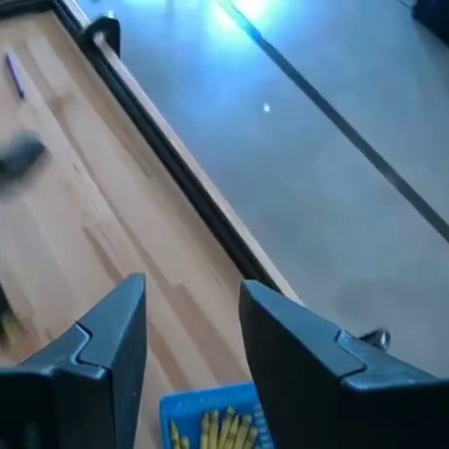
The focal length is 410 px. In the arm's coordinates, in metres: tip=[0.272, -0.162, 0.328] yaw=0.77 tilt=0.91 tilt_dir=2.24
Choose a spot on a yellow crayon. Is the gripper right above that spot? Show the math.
Yellow crayon: at (248, 417)
Spot straight below the gripper: (133, 419)
Error right in the image ~ 0.114 m
Error up in the image ~ 0.002 m
Image right, in the arm's axes = (cos(yaw), sin(yaw)) = (cos(0.77), sin(0.77)) = (0.718, 0.696)
Image up, in the arm's axes = (-sin(yaw), cos(yaw)) = (-0.696, 0.718)
Move = error right * image right + error up * image up = 0.114 * (0.718, 0.696) + 0.002 * (-0.696, 0.718) = (0.080, 0.081) m
Target = tip + move = (0.272, -0.162) + (0.080, 0.081) = (0.352, -0.081) m
Distance to move = sqrt(0.080**2 + 0.081**2) = 0.114 m
Lined up (within 0.02 m)? 0.114 >= 0.02, so no
